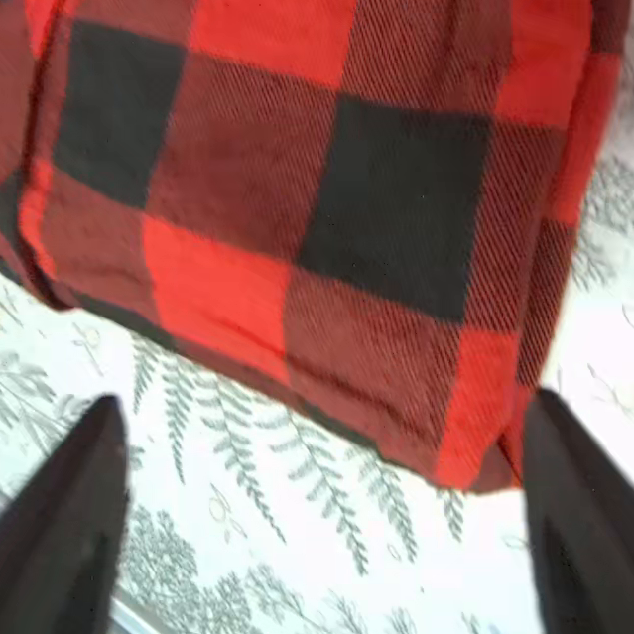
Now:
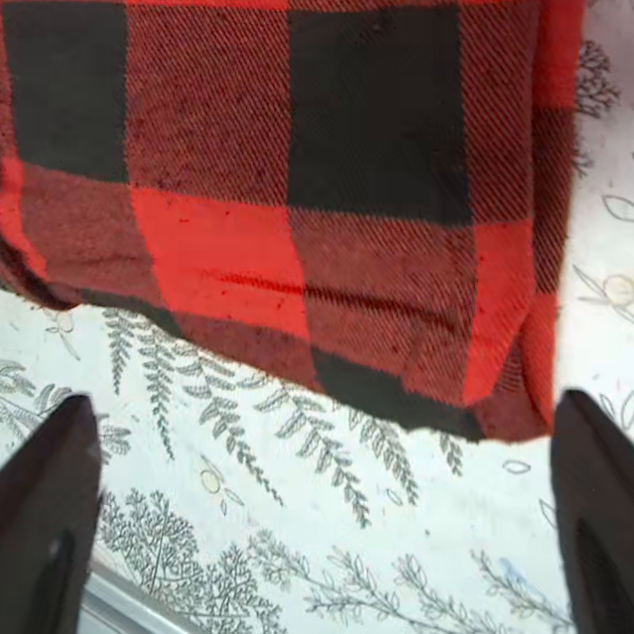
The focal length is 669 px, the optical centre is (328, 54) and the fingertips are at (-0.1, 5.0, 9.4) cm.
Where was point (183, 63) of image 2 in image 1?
[228, 113]
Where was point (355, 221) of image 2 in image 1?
[354, 296]
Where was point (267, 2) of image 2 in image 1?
[320, 79]
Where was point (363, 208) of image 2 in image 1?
[364, 286]
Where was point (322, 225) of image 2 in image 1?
[321, 292]
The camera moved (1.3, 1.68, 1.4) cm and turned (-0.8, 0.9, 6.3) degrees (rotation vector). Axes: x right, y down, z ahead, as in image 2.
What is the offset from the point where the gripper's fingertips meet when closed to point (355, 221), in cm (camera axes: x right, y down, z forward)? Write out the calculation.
Match in image 1: (354, 296)
Lens distortion: small, but non-square pixels can throw off triangulation
Depth ≈ 15.3 cm
Right of the camera ≈ 0.6 cm
Down from the camera ≈ 3.6 cm
From the fingertips = (right, down, depth) − fingertips = (0.6, 3.6, 15.3) − (-0.1, 5.0, 9.4) = (0.7, -1.4, 5.9) cm
If I closed now, would that point be between the fingertips? no
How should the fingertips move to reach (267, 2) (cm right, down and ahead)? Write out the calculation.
Match in image 1: (320, 79)
Lens distortion: small, but non-square pixels can throw off triangulation
Depth ≈ 14.9 cm
Right of the camera = (x − centre x) × depth ÷ focal length = (267 − 328) × 14.9 ÷ 669 = -1.4 cm
Down from the camera = (y − centre y) × depth ÷ focal length = (2 − 54) × 14.9 ÷ 669 = -1.2 cm
From the fingertips = (right, down, depth) − fingertips = (-1.4, -1.2, 14.9) − (-0.1, 5.0, 9.4) = (-1.3, -6.2, 5.5) cm
If I closed now, would that point be between the fingertips? no
